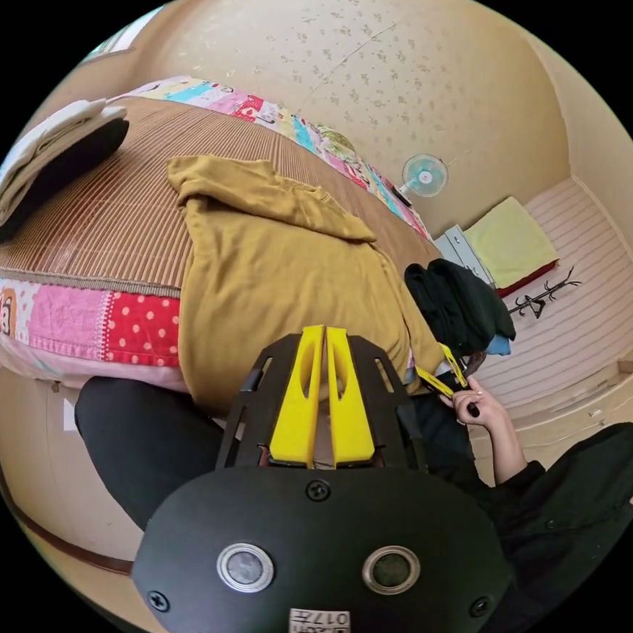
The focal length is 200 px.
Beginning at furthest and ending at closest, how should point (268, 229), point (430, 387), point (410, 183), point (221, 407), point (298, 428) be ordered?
point (410, 183) → point (430, 387) → point (268, 229) → point (221, 407) → point (298, 428)

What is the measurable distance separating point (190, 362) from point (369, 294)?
38.5cm

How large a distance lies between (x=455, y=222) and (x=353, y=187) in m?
2.159

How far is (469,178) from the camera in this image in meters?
1.587

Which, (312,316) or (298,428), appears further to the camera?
(312,316)

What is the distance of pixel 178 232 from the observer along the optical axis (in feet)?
0.834

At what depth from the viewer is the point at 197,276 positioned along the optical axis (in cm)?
22.3

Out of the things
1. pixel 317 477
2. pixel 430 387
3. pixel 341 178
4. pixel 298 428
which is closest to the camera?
pixel 317 477

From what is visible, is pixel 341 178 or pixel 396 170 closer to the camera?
pixel 341 178

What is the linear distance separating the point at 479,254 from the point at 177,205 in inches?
116.29

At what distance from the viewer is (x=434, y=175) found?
133.7 centimetres

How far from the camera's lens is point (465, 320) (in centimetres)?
57.4

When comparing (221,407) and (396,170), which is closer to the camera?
(221,407)

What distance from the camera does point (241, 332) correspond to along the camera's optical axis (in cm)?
25.0

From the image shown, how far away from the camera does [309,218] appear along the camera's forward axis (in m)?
0.428

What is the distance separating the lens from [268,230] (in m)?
0.345

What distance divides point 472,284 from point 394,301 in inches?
14.28

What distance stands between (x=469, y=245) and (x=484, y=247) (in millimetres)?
250

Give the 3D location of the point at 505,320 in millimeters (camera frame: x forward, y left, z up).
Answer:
(648, -822, 0)

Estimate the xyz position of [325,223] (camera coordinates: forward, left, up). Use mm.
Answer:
(456, -18, 220)

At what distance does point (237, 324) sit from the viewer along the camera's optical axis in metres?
0.247

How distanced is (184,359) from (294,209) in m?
0.350

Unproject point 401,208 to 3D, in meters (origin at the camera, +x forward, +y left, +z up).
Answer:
(1.369, -0.639, 0.844)
